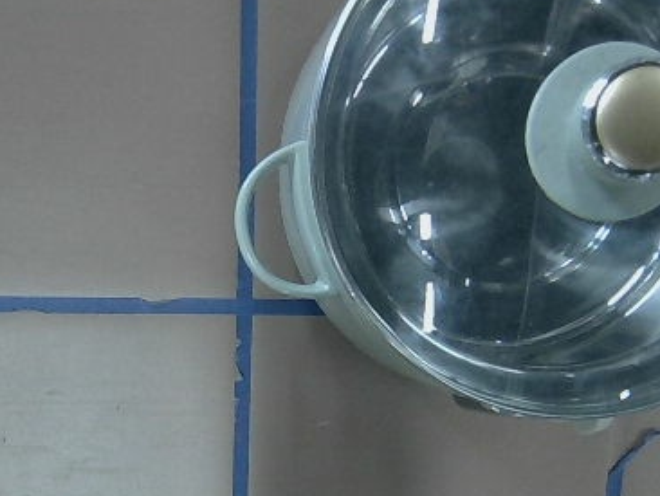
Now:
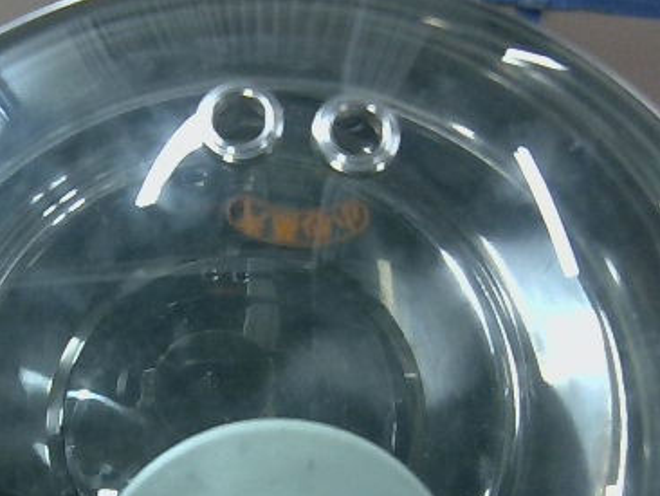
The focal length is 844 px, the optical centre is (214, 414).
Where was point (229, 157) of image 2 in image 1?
out of view
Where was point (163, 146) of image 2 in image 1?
out of view
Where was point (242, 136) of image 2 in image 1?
out of view
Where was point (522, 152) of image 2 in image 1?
out of view
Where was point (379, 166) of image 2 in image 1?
out of view
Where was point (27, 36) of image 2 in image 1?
out of view
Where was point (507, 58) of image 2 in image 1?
out of view
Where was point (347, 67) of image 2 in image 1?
out of view
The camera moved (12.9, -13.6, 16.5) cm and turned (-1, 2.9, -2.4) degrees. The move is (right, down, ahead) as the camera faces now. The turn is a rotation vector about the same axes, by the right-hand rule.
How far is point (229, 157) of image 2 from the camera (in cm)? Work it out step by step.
Match in image 1: out of view, so can't triangulate
Depth ≈ 22.7 cm
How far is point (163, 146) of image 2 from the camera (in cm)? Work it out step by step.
Match in image 1: out of view, so can't triangulate
Depth ≈ 22.3 cm
